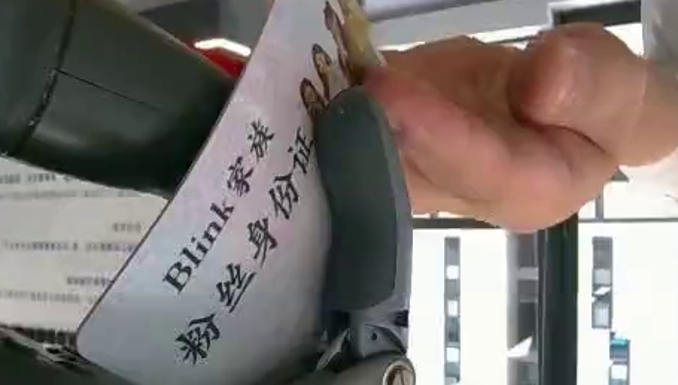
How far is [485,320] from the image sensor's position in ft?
10.76

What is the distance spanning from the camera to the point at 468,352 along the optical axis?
10.844 ft

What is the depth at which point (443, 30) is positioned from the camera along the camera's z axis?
3.26 metres

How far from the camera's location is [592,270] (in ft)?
9.49

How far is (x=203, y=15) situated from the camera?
303.8 cm

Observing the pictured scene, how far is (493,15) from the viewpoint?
10.336 feet

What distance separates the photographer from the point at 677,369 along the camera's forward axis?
267.7 centimetres

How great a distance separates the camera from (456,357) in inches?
131.31

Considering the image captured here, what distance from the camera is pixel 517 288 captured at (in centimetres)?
321.7
